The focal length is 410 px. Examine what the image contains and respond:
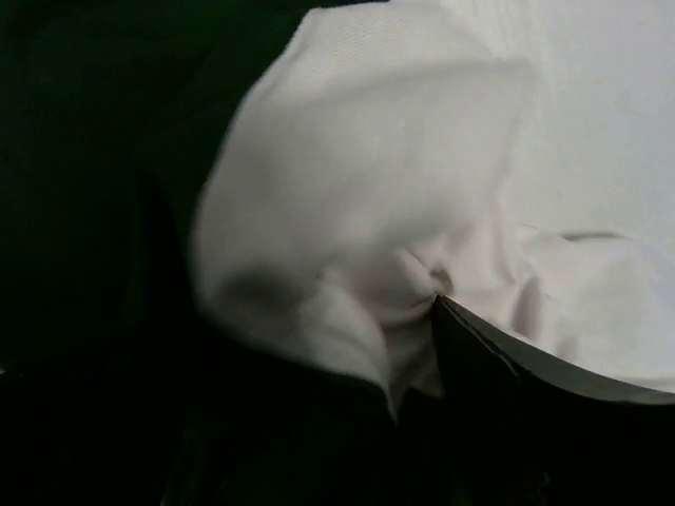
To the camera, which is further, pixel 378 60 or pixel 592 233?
pixel 592 233

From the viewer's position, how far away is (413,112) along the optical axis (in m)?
0.136

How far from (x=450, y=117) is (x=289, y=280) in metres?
0.079

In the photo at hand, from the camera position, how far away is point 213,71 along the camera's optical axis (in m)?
0.123

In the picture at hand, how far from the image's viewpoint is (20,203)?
0.125m

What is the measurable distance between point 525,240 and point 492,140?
0.048 metres

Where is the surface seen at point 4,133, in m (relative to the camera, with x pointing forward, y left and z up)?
(0.122, 0.099, 0.038)

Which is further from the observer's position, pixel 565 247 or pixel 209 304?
pixel 565 247

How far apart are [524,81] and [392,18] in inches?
2.34

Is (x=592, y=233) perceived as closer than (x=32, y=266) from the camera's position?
No

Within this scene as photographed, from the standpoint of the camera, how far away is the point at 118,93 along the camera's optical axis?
0.407 ft

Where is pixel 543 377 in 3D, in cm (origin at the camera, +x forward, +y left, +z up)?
(7.6, -3.8, -2.2)

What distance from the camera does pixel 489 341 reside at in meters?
0.100

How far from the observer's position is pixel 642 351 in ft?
0.637

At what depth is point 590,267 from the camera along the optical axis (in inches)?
7.29

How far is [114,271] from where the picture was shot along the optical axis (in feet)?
0.427

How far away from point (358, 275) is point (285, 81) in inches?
2.47

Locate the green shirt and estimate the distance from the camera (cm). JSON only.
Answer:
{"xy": [84, 211], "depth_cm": 12.8}
